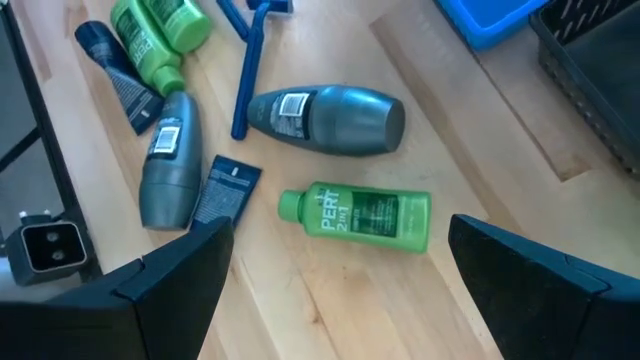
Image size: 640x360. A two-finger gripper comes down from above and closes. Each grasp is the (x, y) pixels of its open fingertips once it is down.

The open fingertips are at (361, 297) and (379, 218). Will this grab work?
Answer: No

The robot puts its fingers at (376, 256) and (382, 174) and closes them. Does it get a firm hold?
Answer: Yes

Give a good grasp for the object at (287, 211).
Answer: [[340, 248], [354, 173]]

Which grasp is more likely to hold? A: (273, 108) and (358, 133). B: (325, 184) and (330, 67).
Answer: B

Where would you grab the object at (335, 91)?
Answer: [[311, 168], [328, 78]]

